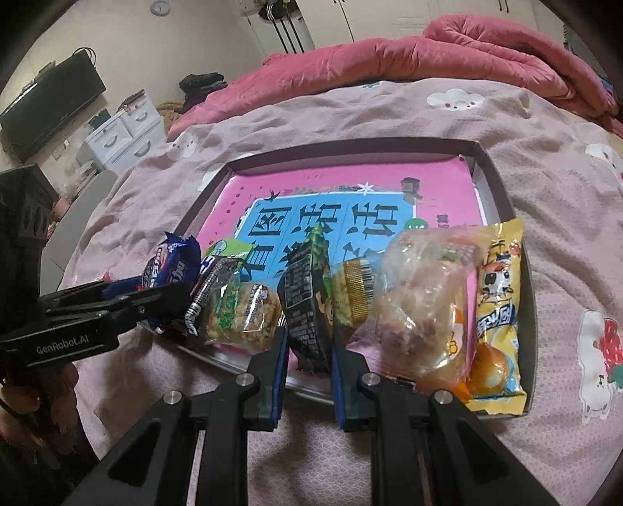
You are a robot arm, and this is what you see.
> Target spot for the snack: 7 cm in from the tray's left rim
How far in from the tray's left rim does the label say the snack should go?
7 cm
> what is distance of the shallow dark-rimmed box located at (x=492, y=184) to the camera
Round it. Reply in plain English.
Along the camera's viewing axis, the shallow dark-rimmed box located at (x=492, y=184) is 0.14 m out.
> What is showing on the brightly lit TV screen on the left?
The screen on the left isn't lit; it is dark and shows no picture.
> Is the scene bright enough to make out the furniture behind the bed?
Yes, the room is lit well enough to see the white drawers and cabinets in the background.
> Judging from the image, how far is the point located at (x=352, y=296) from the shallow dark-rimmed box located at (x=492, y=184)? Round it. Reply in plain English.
Straight-line distance, the point located at (x=352, y=296) to the shallow dark-rimmed box located at (x=492, y=184): 0.16 m.
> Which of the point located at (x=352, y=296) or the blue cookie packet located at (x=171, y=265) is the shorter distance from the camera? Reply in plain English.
Checking the point located at (x=352, y=296) against the blue cookie packet located at (x=171, y=265), the one with less depth is the point located at (x=352, y=296).
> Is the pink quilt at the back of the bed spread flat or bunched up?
It is bunched up along the far side of the bed.
